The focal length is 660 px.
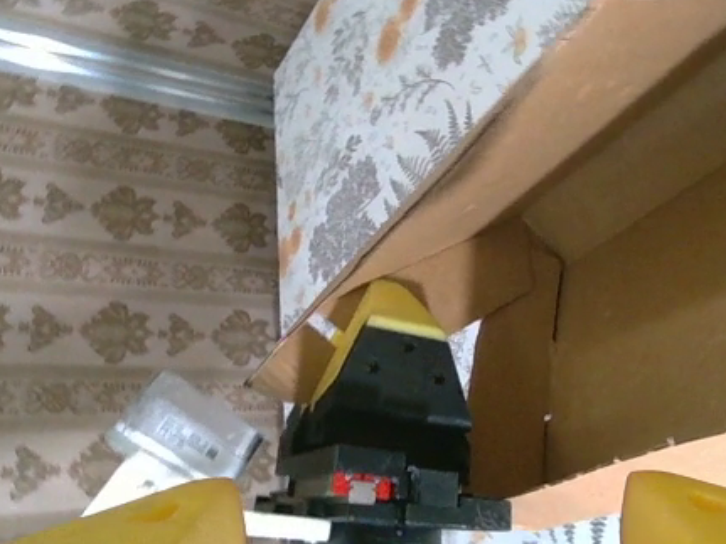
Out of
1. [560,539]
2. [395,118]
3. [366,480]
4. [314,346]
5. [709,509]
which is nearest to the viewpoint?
[709,509]

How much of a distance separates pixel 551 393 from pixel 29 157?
2.203 feet

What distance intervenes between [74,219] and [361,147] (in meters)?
0.362

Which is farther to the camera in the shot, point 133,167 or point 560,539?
point 133,167

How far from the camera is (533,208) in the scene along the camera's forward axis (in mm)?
303

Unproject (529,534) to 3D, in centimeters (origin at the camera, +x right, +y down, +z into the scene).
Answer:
(9.1, 14.3, 35.2)

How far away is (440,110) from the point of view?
475mm

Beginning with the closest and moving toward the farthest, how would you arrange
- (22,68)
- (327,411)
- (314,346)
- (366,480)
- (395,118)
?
1. (366,480)
2. (327,411)
3. (314,346)
4. (395,118)
5. (22,68)

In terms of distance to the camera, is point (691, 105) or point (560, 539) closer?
point (691, 105)

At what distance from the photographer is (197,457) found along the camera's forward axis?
21.6cm

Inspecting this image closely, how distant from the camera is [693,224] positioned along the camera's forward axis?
0.813 ft

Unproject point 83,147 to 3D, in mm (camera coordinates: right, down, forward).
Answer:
(-321, -145, 788)

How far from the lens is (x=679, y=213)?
0.844ft

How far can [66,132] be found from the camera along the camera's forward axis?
78.5 cm

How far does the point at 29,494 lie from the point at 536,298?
556mm

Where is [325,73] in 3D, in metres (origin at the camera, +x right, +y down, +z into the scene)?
(-0.037, -0.207, 0.688)

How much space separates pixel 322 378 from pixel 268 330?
55.6 centimetres

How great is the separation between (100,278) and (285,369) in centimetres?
54.6

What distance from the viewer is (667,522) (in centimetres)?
7.6

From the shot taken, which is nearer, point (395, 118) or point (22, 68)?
point (395, 118)

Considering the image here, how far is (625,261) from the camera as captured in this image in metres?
0.280

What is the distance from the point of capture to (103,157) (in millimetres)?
794

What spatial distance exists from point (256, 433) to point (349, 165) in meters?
0.412
